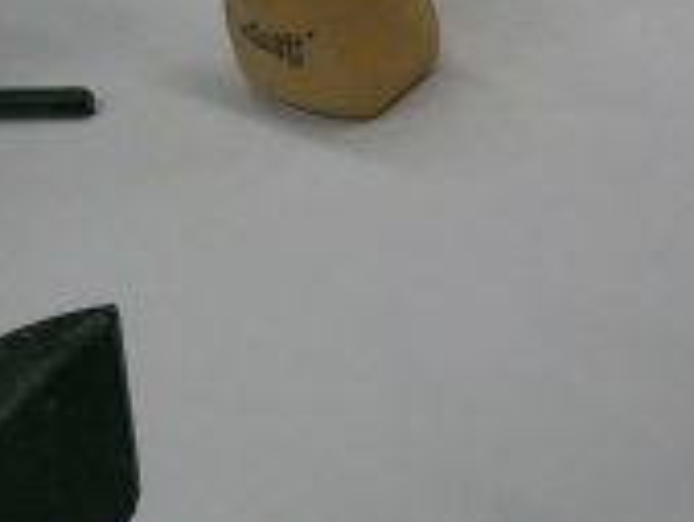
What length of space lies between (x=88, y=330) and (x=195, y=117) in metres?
0.303

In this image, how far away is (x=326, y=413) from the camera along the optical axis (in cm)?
24.8

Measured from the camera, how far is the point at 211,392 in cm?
26.2

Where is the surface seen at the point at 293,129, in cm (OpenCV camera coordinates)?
(-2.0, -5.1, 35.7)

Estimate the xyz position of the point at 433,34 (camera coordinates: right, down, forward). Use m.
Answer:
(0.035, -0.091, 0.358)

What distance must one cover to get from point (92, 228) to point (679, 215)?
0.204m

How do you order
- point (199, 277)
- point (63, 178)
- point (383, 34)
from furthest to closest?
point (63, 178)
point (383, 34)
point (199, 277)

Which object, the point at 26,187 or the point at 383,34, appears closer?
the point at 383,34

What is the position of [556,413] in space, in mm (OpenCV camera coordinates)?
(56, 41, 233)

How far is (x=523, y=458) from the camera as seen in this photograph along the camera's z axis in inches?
8.85

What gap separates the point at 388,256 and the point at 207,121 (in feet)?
0.393

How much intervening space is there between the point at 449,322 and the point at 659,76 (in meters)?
0.152

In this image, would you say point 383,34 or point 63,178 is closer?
point 383,34

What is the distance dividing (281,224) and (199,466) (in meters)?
0.100

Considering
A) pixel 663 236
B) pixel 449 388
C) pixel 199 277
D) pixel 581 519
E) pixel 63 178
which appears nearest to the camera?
pixel 581 519

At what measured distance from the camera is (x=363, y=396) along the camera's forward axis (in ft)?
0.821

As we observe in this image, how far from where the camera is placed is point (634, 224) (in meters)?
0.282

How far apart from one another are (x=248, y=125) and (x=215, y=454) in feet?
0.522

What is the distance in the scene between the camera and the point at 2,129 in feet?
1.289

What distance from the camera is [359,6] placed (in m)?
0.324

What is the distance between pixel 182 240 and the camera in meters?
0.316

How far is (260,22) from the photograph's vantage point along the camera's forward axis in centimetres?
34.0

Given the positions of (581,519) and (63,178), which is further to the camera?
(63,178)
